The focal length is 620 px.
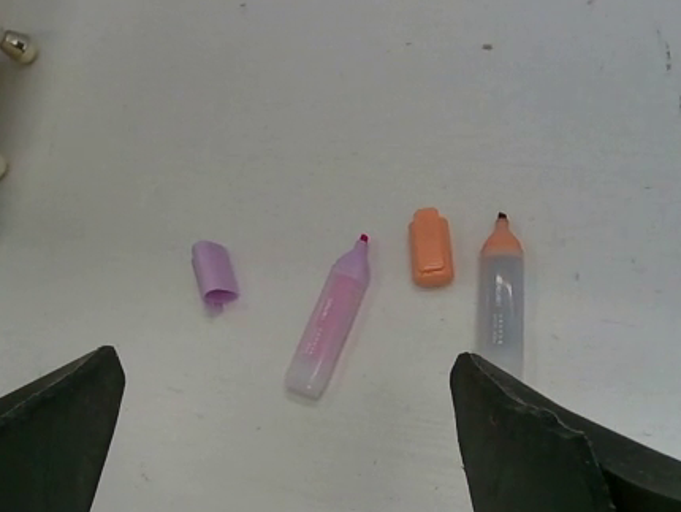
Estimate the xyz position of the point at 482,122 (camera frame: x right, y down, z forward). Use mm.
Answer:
(91, -85, 410)

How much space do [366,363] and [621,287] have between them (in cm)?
14.4

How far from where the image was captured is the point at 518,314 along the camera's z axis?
335 millimetres

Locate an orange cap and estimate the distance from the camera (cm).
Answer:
(431, 248), 35.9 cm

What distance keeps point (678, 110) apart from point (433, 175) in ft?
0.48

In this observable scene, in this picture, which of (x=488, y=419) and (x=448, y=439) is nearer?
(x=488, y=419)

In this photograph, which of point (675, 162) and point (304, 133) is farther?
point (304, 133)

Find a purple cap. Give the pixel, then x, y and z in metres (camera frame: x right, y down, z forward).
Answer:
(214, 273), at (-0.079, 0.011, 0.384)

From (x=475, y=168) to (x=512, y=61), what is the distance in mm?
87

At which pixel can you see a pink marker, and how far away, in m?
(331,325), 0.358 m

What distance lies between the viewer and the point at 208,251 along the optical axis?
39.3cm

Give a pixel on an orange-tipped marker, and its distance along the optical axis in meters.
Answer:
(501, 300), 0.339 meters

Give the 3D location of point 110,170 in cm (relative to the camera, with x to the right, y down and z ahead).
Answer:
(-17.7, -6.5, 47.2)

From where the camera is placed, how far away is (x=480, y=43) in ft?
1.44

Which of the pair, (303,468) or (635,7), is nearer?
(303,468)

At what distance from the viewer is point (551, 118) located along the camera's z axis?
399mm

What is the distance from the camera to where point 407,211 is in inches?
15.47

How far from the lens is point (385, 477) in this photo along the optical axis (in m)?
0.32

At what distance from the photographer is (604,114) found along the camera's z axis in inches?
15.42

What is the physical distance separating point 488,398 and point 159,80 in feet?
1.49

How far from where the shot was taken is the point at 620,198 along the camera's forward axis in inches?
14.34
